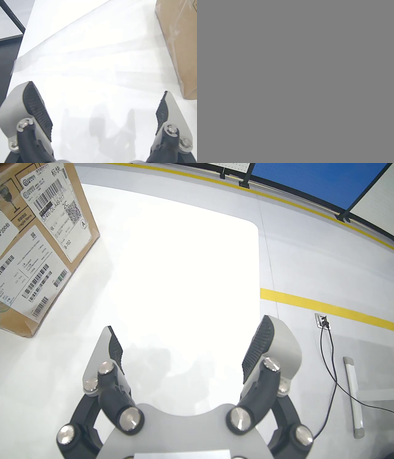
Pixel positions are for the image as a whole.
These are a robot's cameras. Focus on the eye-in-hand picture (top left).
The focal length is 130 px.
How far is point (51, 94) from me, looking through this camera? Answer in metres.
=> approximately 0.301 metres
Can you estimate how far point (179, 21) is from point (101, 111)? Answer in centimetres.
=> approximately 22.5 centimetres
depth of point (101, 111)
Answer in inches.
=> approximately 10.5 inches
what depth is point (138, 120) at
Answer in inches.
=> approximately 9.7 inches
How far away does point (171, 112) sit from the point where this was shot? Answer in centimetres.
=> approximately 9.8 centimetres
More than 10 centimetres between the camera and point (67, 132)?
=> yep
